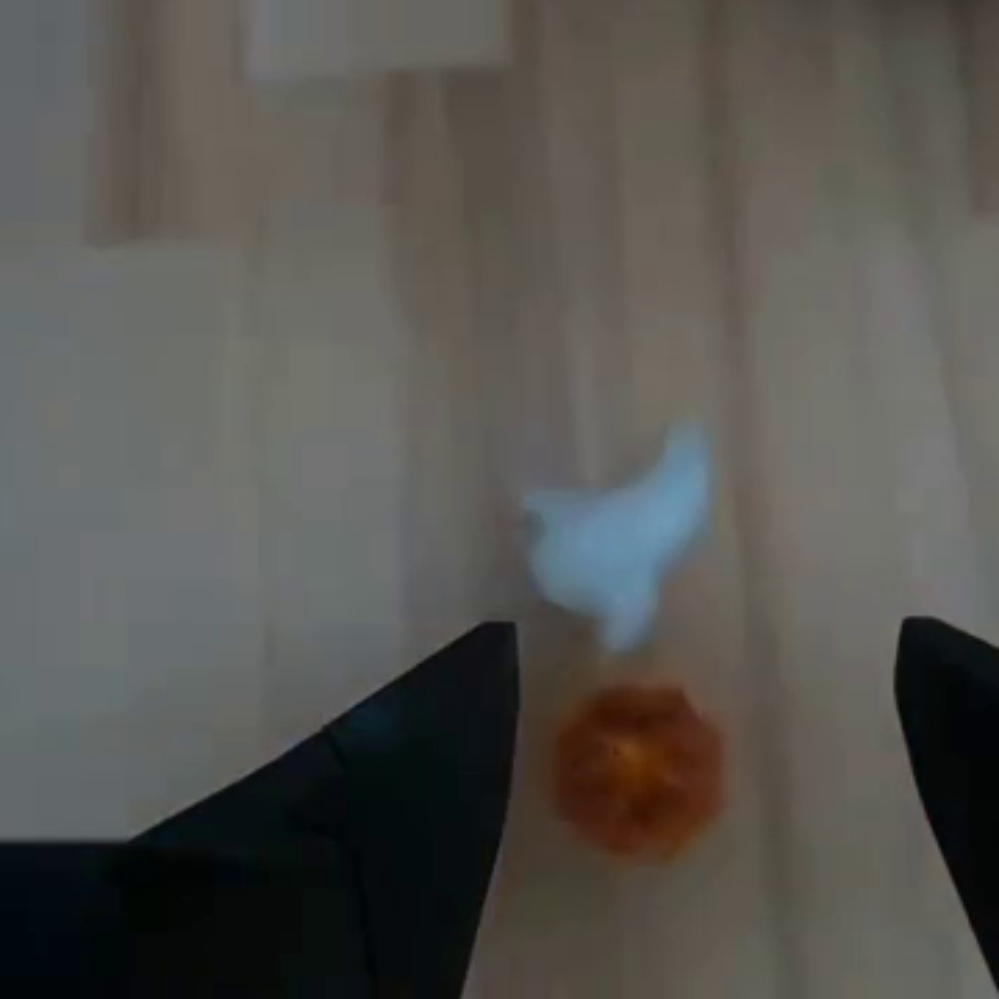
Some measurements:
Prompt: Seen in this image, does the gripper lie left or right of the white ghost at pixel (617,536)?
a. right
b. left
Response: a

Prompt: Assuming the orange rounded decoration at pixel (642,750) stays put, should the white ghost at pixel (617,536) be carried down or up in the picture to reach it?
a. down
b. up
Response: a

